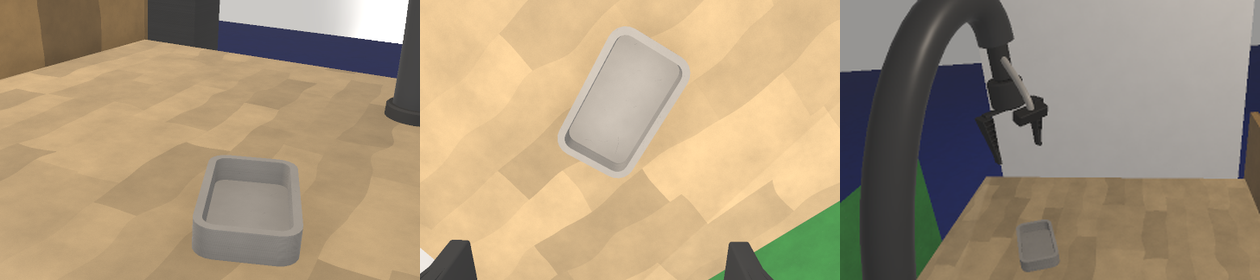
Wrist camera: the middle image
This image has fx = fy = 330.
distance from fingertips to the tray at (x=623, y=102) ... 26.0 cm
